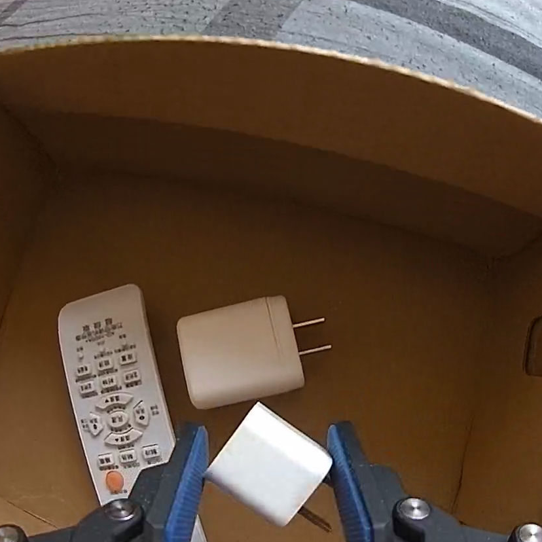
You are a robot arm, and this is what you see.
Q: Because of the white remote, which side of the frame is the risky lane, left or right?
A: left
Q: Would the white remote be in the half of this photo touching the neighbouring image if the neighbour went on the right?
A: no
